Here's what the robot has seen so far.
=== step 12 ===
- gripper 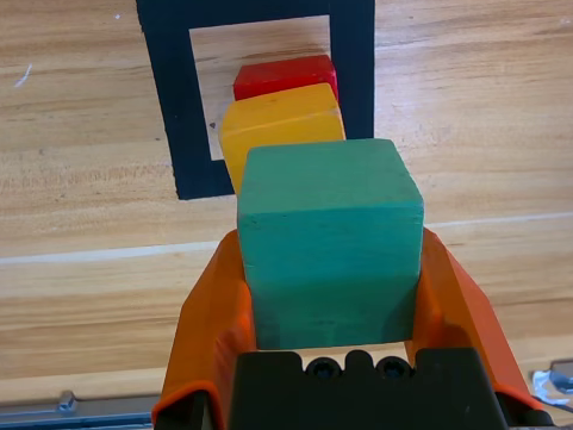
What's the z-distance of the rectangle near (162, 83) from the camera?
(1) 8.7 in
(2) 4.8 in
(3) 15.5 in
1
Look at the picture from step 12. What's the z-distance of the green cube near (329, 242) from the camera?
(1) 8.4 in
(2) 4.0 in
2
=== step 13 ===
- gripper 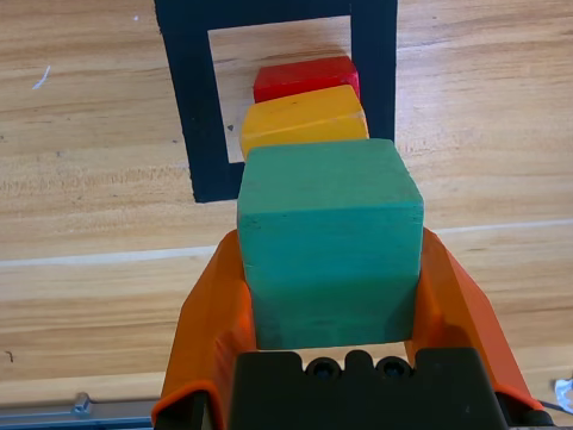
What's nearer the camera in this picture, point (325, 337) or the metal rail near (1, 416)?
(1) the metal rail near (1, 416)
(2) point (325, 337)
2
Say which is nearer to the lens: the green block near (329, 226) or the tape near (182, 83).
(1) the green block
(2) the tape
1
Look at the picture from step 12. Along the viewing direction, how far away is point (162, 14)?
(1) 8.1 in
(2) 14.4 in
1
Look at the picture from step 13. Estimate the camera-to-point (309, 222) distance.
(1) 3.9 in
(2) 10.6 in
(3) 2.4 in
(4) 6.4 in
1
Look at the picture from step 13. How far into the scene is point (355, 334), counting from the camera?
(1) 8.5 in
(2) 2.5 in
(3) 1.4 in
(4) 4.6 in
4
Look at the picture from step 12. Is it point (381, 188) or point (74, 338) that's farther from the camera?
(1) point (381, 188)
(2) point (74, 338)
2
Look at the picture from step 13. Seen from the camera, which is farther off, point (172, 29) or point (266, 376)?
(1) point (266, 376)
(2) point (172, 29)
2
